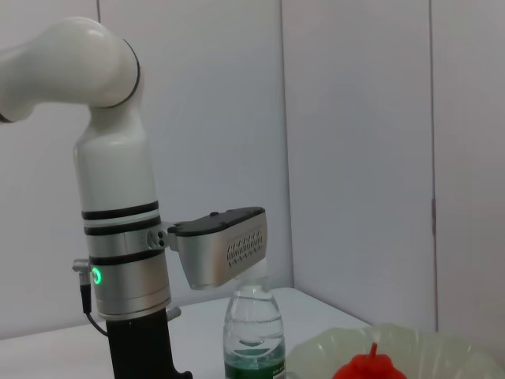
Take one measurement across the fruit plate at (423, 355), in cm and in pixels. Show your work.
True size ≈ 21.0 cm
Edges: (292, 351), (484, 351)
Size in pixels = 484 - 292 = 192 px
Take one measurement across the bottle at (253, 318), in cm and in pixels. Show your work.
True size ≈ 5.3 cm
Edges: (225, 318), (281, 318)
Size in pixels = 281 - 225 = 56 px
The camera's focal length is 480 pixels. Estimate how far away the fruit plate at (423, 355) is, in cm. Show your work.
Distance = focal length * true size / size in pixels = 480 * 21.0 / 192 = 52.5 cm
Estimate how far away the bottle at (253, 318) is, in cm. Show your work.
Distance = focal length * true size / size in pixels = 480 * 5.3 / 56 = 45.4 cm
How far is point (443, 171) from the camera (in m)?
0.607
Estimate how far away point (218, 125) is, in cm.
92.3
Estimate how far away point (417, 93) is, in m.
0.638
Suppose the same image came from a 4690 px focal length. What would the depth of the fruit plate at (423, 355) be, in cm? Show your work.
Distance = focal length * true size / size in pixels = 4690 * 21.0 / 192 = 513.0 cm
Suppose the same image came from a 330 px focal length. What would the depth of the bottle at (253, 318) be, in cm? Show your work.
Distance = focal length * true size / size in pixels = 330 * 5.3 / 56 = 31.2 cm
